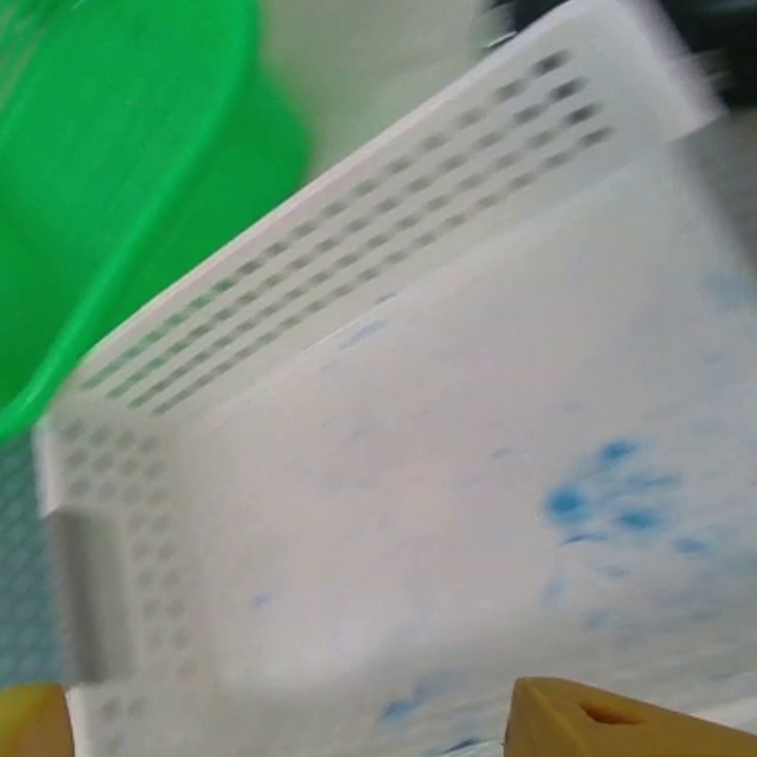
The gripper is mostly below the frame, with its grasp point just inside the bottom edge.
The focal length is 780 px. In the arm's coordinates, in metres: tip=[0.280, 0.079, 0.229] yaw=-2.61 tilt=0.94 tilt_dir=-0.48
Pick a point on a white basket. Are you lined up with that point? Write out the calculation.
White basket: at (472, 429)
Spot straight below the gripper: (661, 682)
Offset right in the picture: about -0.059 m
Offset up in the picture: about 0.101 m
Picture right, in the arm's axes = (cos(yaw), sin(yaw)) = (cos(-2.61), sin(-2.61)) = (-0.862, -0.507)
Picture up, in the arm's axes = (-sin(yaw), cos(yaw)) = (0.507, -0.862)
Move = offset right * picture right + offset up * picture up = -0.059 * (-0.862, -0.507) + 0.101 * (0.507, -0.862) = (0.102, -0.057) m
Goal = tip + move = (0.280, 0.079) + (0.102, -0.057) = (0.382, 0.022) m
Distance to move = sqrt(0.102^2 + (-0.057)^2) = 0.117 m
Lined up (within 0.02 m)? 0.117 >= 0.02, so no
